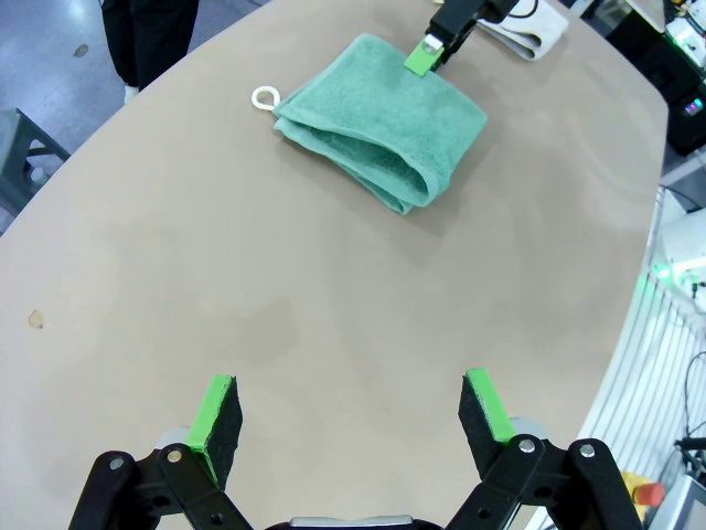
How far away does point (324, 97) sit from the point where this was shot, in millimetres? Digits only. 395
Estimate the distance from the camera to point (366, 385). Report lengths in millimetres. Digits only. 327
What's the camera's distance to point (594, 235), in millimetres? Digits only. 424
Give me the direct distance from point (461, 133) to point (142, 371). Report lengths in millimetres. Digits only. 390
What's nearer the camera in this picture, point (34, 181) or point (461, 133)? point (461, 133)
Could you estimate how far point (309, 181) is from the camera, in millimetres? Digits only. 366
How far does point (142, 371) lie from the point of view of this shot, in millimetres? Digits only. 293
